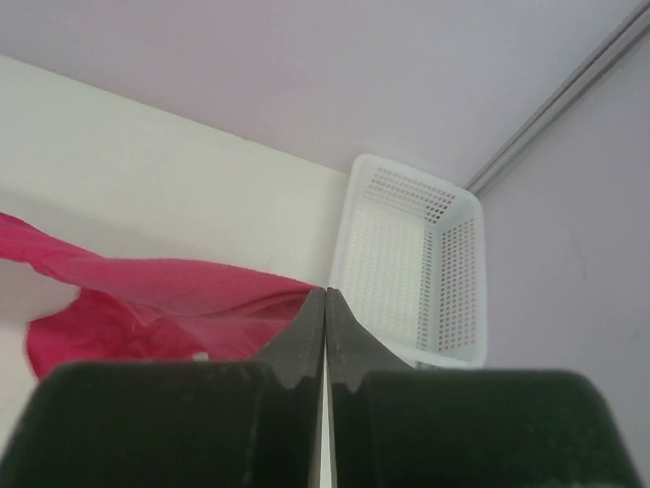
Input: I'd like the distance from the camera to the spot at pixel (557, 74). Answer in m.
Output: I'd estimate 0.590 m.
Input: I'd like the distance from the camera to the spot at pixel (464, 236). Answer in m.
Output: I'd estimate 0.758 m.
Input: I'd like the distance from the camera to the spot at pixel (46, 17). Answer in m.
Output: I'd estimate 0.651 m.
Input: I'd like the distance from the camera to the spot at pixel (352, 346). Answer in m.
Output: I'd estimate 0.086 m.
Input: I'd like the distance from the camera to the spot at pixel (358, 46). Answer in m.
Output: I'd estimate 0.603 m.
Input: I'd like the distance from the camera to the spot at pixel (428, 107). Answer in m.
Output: I'd estimate 0.673 m.
